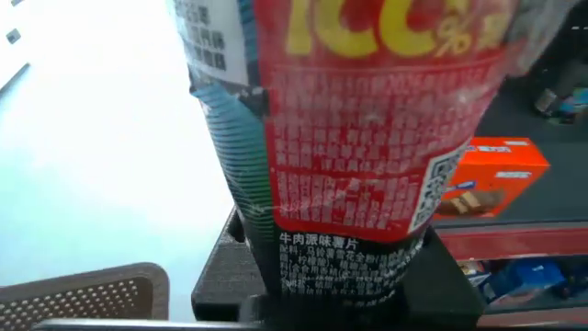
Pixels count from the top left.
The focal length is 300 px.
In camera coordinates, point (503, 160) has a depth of 26.5 cm.
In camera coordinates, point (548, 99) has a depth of 47.9 cm.
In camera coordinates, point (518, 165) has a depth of 26.5 cm.
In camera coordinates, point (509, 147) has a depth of 27.5 cm.
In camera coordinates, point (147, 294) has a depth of 33.2 cm.
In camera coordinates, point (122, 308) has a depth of 32.8 cm.
